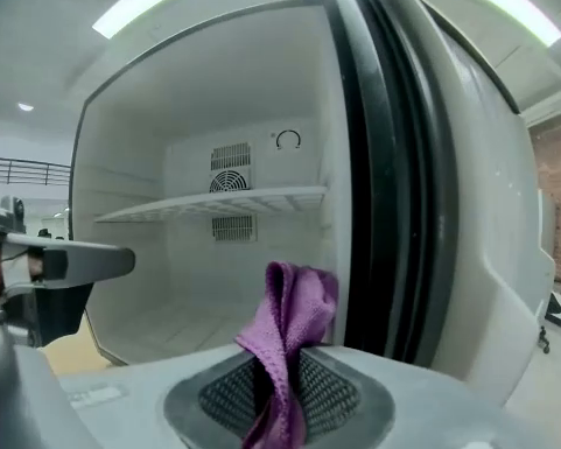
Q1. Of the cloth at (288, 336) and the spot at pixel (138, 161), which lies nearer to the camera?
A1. That's the cloth at (288, 336).

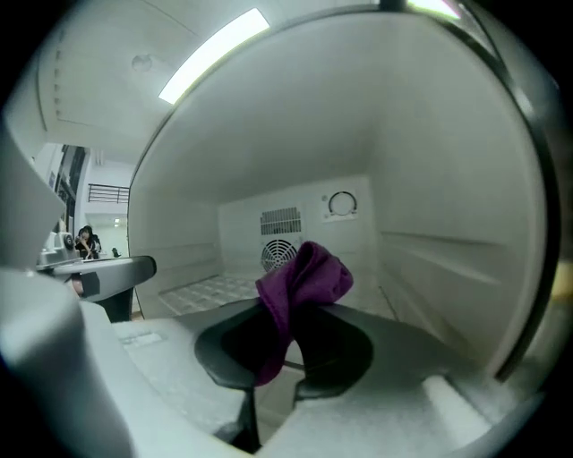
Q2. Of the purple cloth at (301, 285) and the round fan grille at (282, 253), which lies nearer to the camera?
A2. That's the purple cloth.

